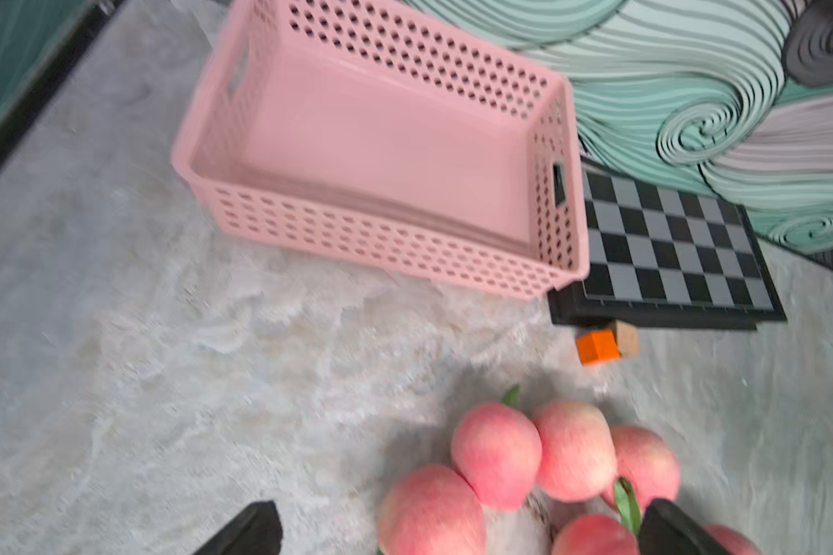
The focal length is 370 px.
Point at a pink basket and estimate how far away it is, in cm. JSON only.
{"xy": [377, 140], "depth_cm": 40.9}
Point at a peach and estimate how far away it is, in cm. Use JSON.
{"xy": [432, 521], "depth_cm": 24.8}
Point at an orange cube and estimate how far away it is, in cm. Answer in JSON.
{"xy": [597, 347], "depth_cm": 39.8}
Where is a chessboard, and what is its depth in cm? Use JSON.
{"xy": [674, 252], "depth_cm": 47.0}
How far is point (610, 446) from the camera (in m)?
0.313
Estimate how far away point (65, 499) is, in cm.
24.4
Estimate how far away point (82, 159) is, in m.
0.311
